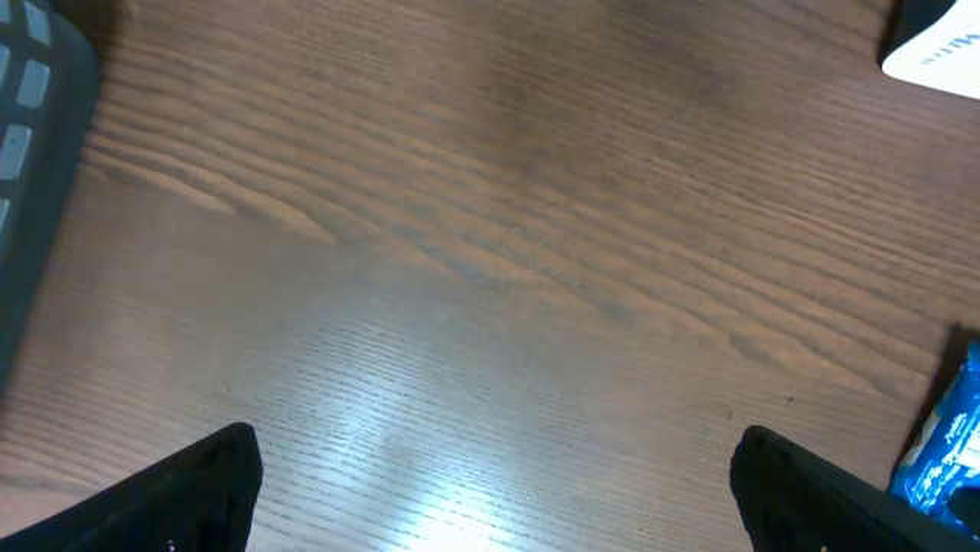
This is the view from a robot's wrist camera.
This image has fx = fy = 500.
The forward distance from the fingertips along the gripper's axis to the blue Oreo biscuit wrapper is 14.4 centimetres.
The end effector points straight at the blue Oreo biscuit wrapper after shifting 26.5 centimetres right and 16.0 centimetres down.
